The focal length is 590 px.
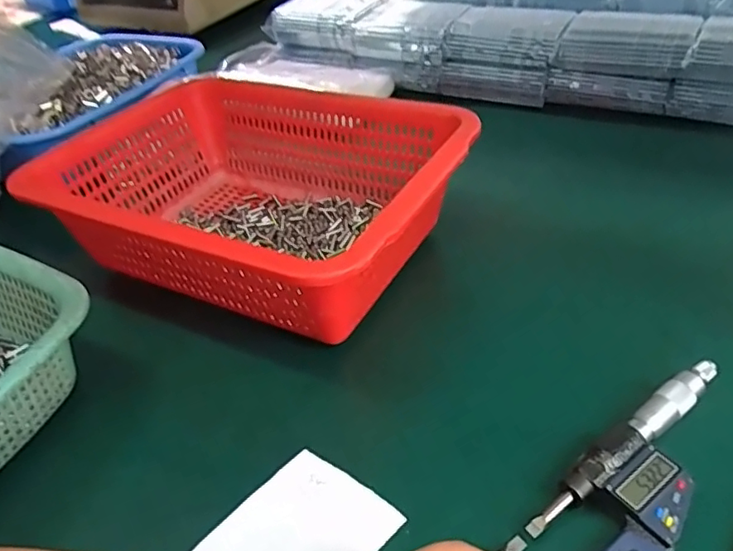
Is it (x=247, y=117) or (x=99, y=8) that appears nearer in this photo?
(x=247, y=117)

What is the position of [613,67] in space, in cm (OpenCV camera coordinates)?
(26.7, -22.5, 64.6)

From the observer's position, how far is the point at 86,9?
1.093 m

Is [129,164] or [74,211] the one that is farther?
[129,164]

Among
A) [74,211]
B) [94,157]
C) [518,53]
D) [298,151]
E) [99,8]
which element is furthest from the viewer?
[99,8]

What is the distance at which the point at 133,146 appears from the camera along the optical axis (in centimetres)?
53.9

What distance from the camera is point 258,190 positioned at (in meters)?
0.588

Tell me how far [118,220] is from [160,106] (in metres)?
0.215

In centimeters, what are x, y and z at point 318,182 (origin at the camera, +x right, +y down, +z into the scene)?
(-4.5, -8.7, 55.9)

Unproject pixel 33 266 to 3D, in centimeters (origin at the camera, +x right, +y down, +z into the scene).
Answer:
(-21.8, -0.6, 38.9)

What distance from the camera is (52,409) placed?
0.374 metres

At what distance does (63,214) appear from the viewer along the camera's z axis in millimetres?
408

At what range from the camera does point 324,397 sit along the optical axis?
0.374 m

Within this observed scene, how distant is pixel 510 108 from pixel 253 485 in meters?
0.552

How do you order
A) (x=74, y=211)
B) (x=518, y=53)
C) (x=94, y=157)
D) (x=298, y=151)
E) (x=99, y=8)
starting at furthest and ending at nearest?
(x=99, y=8), (x=518, y=53), (x=298, y=151), (x=94, y=157), (x=74, y=211)

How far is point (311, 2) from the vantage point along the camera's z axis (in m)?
0.886

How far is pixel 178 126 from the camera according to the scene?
0.579 metres

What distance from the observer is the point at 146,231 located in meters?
0.369

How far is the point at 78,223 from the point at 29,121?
28.6 centimetres

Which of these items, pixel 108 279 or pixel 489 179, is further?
pixel 489 179

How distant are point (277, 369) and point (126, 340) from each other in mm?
116

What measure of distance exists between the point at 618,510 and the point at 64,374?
331mm

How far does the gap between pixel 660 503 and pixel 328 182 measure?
0.374 meters
